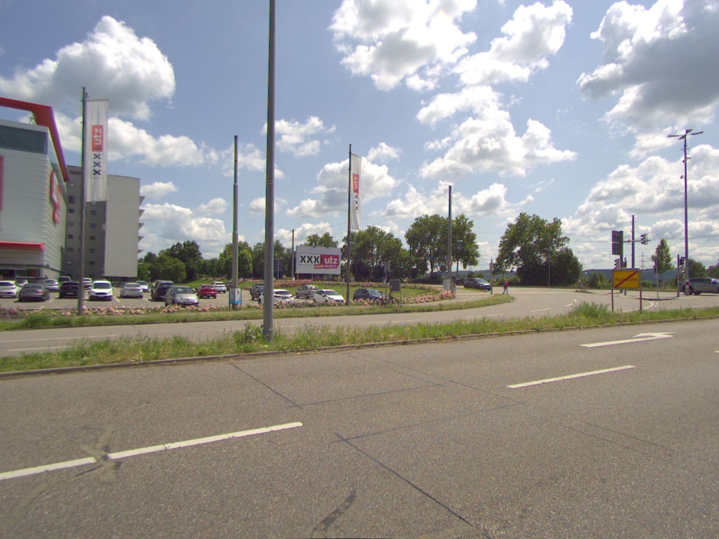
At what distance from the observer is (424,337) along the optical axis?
9.63 meters

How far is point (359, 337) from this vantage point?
9021 millimetres

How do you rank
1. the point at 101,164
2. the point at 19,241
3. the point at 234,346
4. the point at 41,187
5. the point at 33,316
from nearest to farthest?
the point at 234,346 → the point at 33,316 → the point at 101,164 → the point at 19,241 → the point at 41,187

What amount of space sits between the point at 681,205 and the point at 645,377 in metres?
43.8

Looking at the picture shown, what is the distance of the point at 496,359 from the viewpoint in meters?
7.47

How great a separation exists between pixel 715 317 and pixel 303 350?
14.9 m

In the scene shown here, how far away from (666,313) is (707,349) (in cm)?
760

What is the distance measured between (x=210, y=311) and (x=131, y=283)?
89.9ft

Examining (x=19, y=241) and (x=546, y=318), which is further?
(x=19, y=241)

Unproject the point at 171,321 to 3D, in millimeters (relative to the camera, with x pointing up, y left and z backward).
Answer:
(-1937, 7266, -16843)

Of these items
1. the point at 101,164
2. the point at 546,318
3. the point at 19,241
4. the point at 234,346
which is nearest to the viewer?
the point at 234,346

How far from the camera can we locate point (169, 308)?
24.1 metres

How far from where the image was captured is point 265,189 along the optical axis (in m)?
8.80

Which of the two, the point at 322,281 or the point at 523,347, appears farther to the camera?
the point at 322,281

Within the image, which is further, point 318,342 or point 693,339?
point 693,339

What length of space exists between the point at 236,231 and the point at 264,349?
62.2 feet

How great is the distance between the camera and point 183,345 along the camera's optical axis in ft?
24.3

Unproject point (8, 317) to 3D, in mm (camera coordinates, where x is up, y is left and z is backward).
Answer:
(-1802, 13643, -16792)

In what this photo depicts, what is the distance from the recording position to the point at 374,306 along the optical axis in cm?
2522

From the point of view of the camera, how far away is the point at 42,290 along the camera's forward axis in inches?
1388

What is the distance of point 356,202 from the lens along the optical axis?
102 feet

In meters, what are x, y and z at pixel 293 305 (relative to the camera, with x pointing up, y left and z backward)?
(-1.82, 3.51, -23.41)

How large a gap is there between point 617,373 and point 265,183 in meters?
6.85
